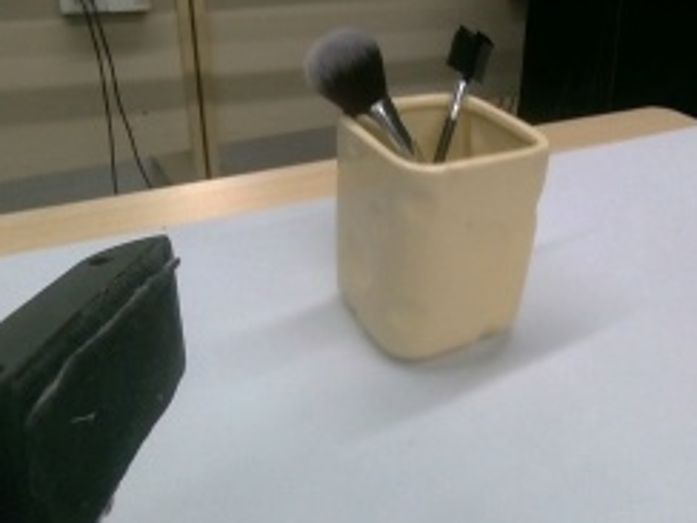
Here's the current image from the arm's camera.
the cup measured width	0.097 metres
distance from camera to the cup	0.265 metres
